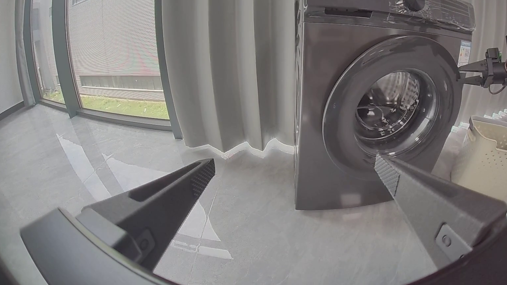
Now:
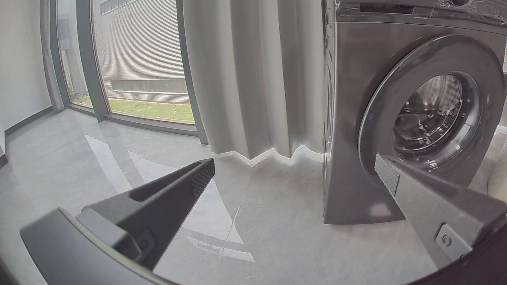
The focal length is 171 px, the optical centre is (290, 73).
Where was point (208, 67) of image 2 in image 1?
[182, 61]
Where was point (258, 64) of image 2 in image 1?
[232, 59]
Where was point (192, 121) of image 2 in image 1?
[165, 116]
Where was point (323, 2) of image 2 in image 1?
[296, 3]
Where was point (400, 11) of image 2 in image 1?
[361, 14]
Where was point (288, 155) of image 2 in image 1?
[261, 148]
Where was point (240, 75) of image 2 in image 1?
[214, 69]
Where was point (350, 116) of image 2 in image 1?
[318, 108]
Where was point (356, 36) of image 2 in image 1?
[321, 36]
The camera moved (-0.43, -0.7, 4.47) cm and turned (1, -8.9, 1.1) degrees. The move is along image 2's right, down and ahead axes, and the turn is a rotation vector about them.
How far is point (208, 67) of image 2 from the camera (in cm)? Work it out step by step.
In image 1: (182, 61)
Lens distortion: too large to triangulate
Estimated depth: about 81.4 cm
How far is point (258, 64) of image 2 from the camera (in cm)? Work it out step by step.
In image 1: (232, 59)
Lens distortion: small
With the camera's turn undone = (232, 59) rotated by (-1, 8.9, -1.1) degrees = (260, 63)
Shift in x = 260 - 258 = 2 px, too small to triangulate
Estimated depth: about 80.5 cm
